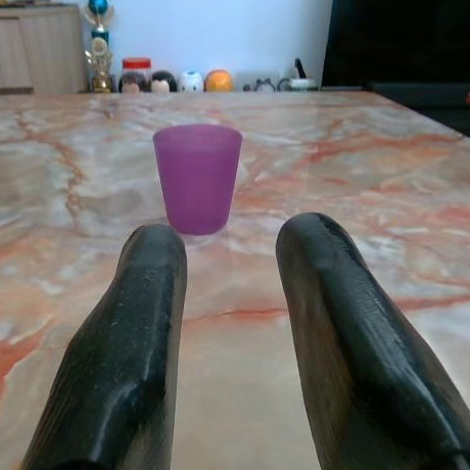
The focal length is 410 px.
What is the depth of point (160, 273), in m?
0.076
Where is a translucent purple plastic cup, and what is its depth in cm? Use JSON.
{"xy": [197, 155], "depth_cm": 31.7}
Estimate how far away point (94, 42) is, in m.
1.415
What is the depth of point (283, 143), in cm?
59.3
